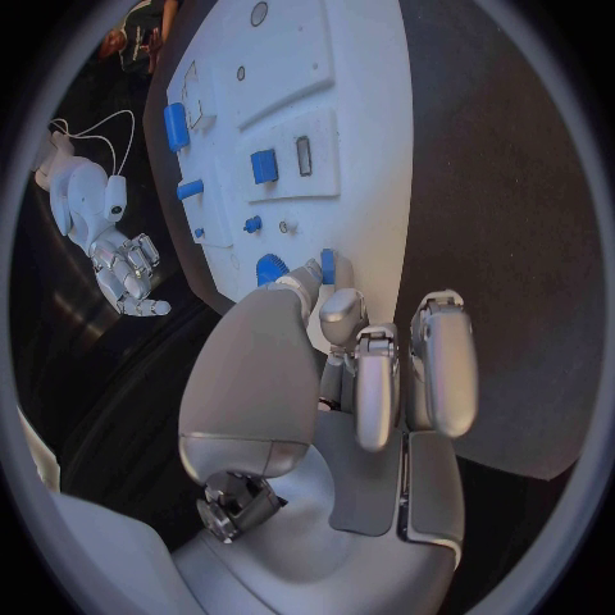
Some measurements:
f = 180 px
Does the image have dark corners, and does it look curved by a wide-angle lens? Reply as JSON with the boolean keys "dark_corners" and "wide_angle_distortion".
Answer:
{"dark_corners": true, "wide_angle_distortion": true}
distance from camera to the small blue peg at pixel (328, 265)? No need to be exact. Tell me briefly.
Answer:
Roughly 143 mm from the viewpoint.
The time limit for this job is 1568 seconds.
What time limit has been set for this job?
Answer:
The time limit is 1568 seconds.
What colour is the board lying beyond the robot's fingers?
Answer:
White
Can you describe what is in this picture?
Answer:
A wrist camera view shows a grey robot hand reaching over a white board with blue pieces and holes, with a second robot hand off to the left and part of a person at the top left.
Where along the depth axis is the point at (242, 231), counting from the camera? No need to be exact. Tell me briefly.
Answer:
Around 224 mm.
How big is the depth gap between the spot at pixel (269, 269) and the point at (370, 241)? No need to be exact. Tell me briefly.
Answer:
73 mm behind.
